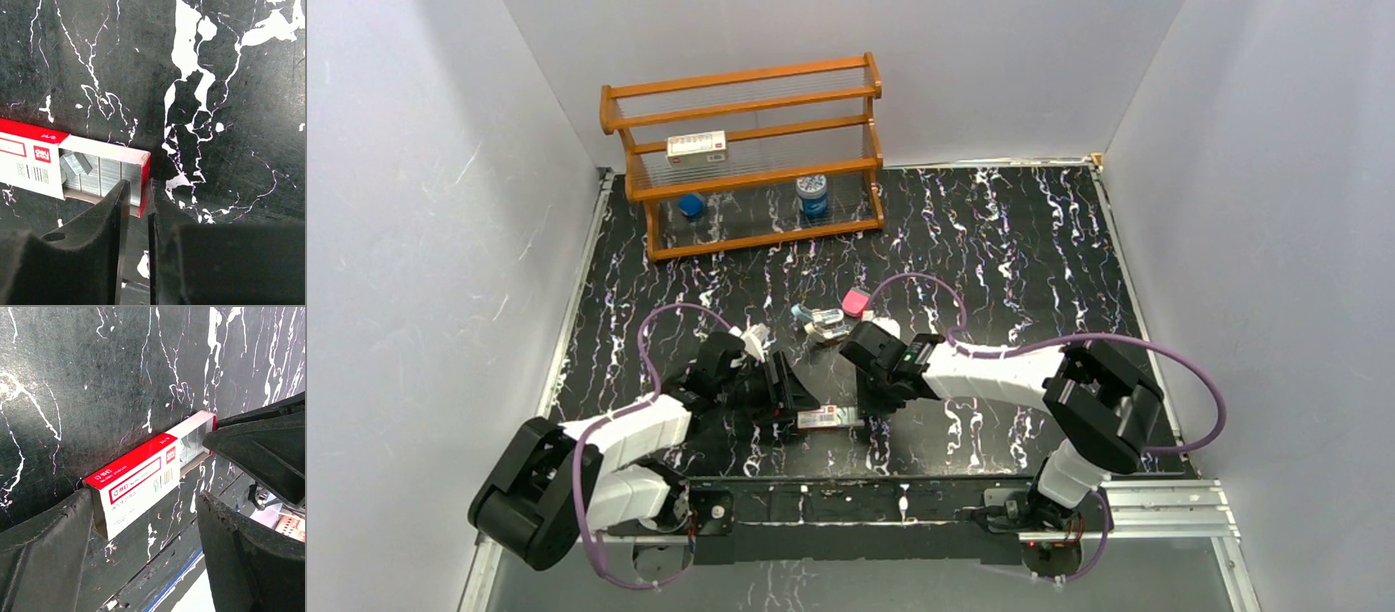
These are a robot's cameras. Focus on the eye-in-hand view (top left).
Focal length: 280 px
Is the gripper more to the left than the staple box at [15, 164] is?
No.
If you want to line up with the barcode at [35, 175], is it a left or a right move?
Left.
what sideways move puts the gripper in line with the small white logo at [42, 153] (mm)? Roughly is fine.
51mm to the left.
